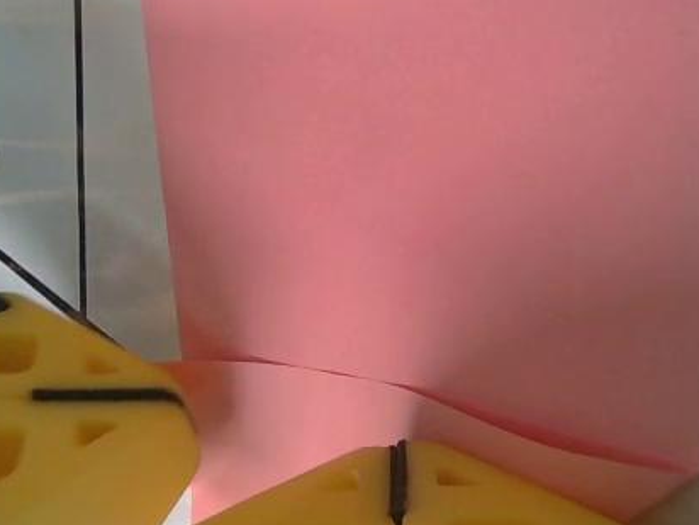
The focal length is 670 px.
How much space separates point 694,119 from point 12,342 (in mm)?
106

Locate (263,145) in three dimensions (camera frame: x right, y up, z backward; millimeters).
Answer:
(-14, 19, -111)

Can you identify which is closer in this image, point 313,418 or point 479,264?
point 479,264

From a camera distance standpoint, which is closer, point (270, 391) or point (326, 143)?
point (326, 143)

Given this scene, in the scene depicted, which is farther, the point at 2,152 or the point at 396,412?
the point at 2,152

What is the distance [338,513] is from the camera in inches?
2.86

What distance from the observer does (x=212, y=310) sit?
0.431 feet

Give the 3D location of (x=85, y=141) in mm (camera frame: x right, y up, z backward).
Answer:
(-63, 29, -163)

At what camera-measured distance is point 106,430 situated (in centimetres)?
10.3

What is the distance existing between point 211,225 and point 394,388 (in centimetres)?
5.0

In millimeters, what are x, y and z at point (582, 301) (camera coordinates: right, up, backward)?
(26, -4, -74)

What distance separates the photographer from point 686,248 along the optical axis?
0.065m

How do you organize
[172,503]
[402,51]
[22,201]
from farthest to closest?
[22,201] > [172,503] > [402,51]

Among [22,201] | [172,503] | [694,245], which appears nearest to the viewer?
[694,245]

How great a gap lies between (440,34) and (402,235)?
0.027 meters

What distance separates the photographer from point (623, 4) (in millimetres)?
65

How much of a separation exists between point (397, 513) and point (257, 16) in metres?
0.078

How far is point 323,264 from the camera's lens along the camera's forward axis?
0.345 ft

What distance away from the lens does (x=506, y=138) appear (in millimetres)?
78

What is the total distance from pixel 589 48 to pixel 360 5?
0.035 meters

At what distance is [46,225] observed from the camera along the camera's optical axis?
18.9cm

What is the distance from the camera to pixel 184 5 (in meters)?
0.122

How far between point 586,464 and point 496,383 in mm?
14
